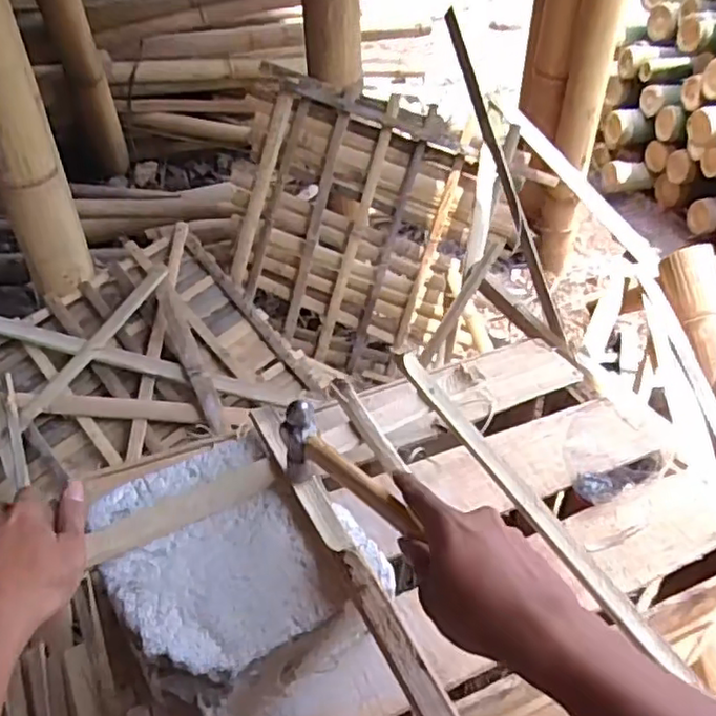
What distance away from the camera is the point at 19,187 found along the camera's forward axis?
1.036 m

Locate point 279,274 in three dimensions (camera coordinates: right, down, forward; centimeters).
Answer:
(-15.1, -16.1, 132.4)

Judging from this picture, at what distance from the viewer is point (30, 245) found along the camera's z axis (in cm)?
110.4

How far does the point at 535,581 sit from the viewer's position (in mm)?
386

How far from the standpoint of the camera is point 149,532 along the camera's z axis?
1.790 ft

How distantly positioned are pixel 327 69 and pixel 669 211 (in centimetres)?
112.3

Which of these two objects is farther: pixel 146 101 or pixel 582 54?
pixel 146 101

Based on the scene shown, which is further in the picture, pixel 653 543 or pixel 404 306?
pixel 404 306

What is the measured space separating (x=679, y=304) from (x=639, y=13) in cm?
121.9

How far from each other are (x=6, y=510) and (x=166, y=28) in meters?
1.494

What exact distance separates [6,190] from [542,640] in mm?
1014

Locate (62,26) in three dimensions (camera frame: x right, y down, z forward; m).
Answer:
(-0.603, -0.676, 1.402)

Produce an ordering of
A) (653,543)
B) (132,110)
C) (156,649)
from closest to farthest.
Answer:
(156,649)
(653,543)
(132,110)

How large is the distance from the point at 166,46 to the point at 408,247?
0.899 metres

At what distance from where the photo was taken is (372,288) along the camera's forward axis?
4.227 ft

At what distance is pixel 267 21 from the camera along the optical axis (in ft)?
5.715

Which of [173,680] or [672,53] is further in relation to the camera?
[672,53]

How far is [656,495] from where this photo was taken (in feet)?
2.310

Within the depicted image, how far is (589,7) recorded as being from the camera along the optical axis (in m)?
1.251

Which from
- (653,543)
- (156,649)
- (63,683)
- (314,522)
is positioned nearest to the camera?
(156,649)

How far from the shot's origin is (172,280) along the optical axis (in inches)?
45.82

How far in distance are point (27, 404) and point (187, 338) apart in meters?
0.259

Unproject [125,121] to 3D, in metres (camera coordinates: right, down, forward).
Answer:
(-0.601, -0.611, 1.773)
